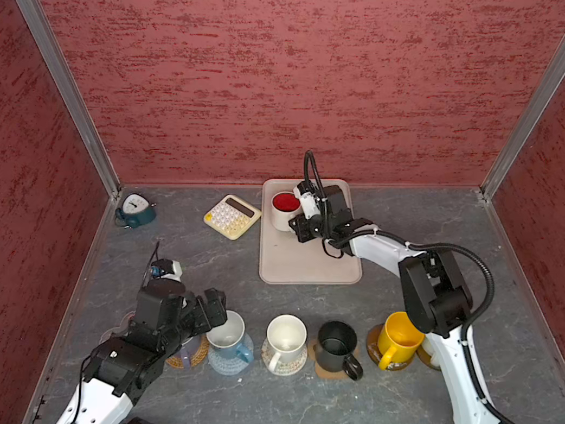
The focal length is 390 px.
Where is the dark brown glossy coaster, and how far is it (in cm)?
(372, 342), 91.5 cm
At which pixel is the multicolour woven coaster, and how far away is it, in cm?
(284, 367), 87.5 cm
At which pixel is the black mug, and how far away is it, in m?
(336, 340), 0.901 m
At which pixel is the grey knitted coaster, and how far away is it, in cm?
(235, 366), 88.3 cm
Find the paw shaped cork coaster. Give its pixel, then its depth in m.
(322, 375), 0.865 m
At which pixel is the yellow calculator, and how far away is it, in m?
(232, 216), 1.141 m
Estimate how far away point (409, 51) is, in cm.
92.0
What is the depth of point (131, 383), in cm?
51.2
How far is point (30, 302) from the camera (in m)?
0.878
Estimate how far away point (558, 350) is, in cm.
96.0
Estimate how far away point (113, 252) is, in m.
1.087
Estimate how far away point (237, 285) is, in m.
1.020
